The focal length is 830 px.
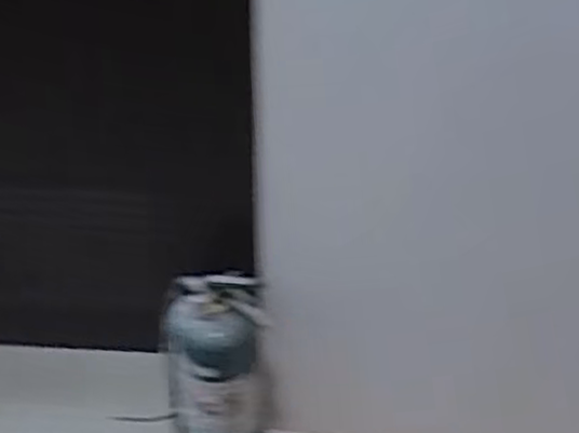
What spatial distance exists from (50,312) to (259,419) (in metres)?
0.59

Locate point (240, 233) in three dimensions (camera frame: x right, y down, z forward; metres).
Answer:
(-0.092, 0.033, 1.550)

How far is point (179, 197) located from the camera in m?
1.44

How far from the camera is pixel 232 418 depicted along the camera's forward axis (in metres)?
1.29

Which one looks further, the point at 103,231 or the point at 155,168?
the point at 103,231

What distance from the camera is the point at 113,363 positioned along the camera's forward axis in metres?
1.60

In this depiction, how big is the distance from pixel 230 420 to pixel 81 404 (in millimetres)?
417

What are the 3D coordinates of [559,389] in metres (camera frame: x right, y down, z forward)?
(0.375, 0.241, 1.156)

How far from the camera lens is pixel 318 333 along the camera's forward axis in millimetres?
1032

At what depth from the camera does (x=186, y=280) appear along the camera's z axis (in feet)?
3.88

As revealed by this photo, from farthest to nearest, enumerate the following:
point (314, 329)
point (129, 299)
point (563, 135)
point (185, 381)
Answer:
point (129, 299)
point (185, 381)
point (314, 329)
point (563, 135)

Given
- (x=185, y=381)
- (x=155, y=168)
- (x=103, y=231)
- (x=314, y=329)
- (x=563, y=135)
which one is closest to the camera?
(x=563, y=135)

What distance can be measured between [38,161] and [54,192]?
86 mm

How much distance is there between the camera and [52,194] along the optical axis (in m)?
1.42

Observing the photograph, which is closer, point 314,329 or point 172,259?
point 314,329

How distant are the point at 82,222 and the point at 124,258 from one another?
0.13 m

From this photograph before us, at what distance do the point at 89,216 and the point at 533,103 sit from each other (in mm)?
1062

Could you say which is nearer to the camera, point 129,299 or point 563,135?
point 563,135

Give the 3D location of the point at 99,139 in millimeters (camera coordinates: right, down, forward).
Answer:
(-296, -120, 1289)

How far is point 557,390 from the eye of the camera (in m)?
1.16

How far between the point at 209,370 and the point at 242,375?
0.05m

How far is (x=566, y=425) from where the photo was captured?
1259 mm

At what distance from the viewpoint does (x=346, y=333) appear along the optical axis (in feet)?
3.34
